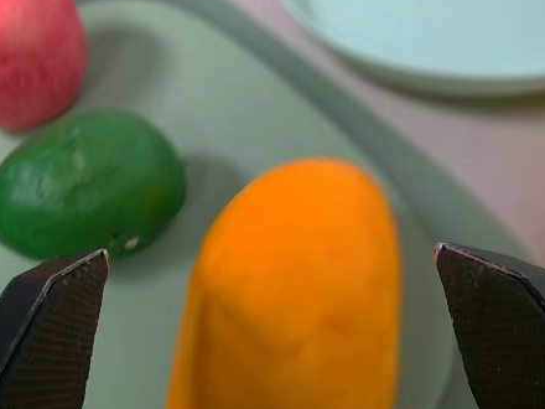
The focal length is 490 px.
am i right that the surface at 274,381 is further from camera than the surface at 348,25
Answer in JSON.
Answer: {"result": false}
Roughly how far is the surface at 274,381 from the surface at 285,76 in the actual scene (metres)? Answer in JSON.
Answer: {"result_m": 0.159}
How far is the surface at 133,205 from where the picture was taken (metres)? Answer in JSON.
Answer: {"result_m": 0.161}
Looking at this photo, what's the depth of the surface at 285,76 (metres)? Answer in JSON.
Answer: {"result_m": 0.230}
